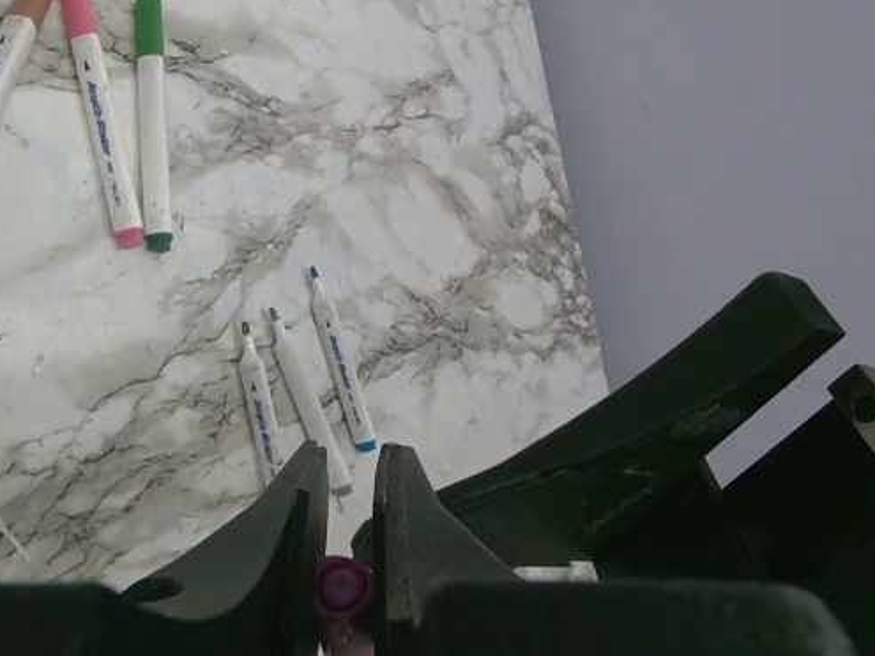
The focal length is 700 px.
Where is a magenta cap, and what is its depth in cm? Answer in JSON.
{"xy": [342, 598], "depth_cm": 10.6}
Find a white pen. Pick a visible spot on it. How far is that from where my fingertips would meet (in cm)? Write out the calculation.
Where the fingertips would meet: at (356, 460), depth: about 14.9 cm
White pen: at (342, 368), depth: about 39.9 cm
Ahead = object depth - fingertip depth = 39.9 - 14.9 = 25.0 cm
Right of the fingertips: about -2.0 cm
Down from the fingertips: about -2.1 cm
Total distance = sqrt(ahead^2 + right^2 + down^2) = sqrt(25.0^2 + (-2.0)^2 + (-2.1)^2) = 25.2 cm
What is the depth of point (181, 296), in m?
0.332
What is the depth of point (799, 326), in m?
0.148
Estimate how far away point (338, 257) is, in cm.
42.0
